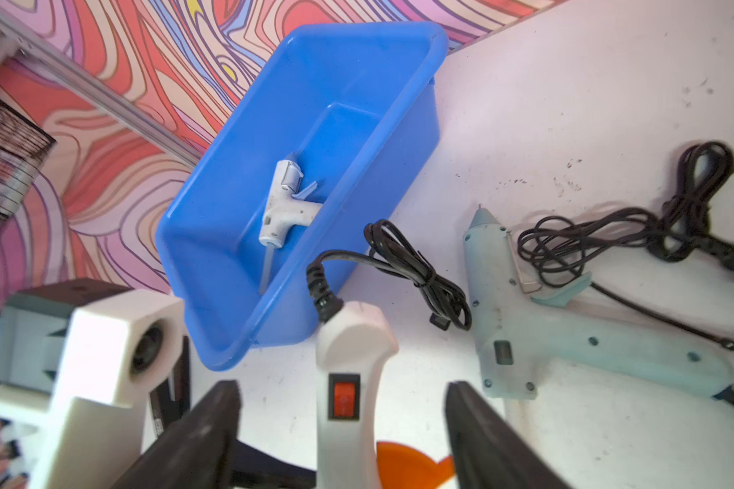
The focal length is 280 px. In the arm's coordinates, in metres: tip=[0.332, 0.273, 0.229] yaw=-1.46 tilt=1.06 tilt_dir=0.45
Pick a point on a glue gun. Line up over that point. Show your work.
Glue gun: pixel (526, 331)
Spot straight below the gripper: (360, 398)
Gap right in the image ≈ 0.060 m
Gap up in the image ≈ 0.048 m
Image right, in the arm's axes = (cos(yaw), sin(yaw)) = (cos(-1.46), sin(-1.46)) = (0.111, -0.994)
Image up, in the arm's axes = (-sin(yaw), cos(yaw)) = (0.994, 0.111)
Move = gap right · image right + gap up · image up = 0.060 · (0.111, -0.994) + 0.048 · (0.994, 0.111) = (0.054, -0.054) m
Target = tip + move = (0.332, 0.273) + (0.054, -0.054) = (0.386, 0.219) m
Length of the move = √(0.054² + (-0.054)²) = 0.076 m
Lined up before moving (within 0.02 m)? 0.076 ≥ 0.02, so no
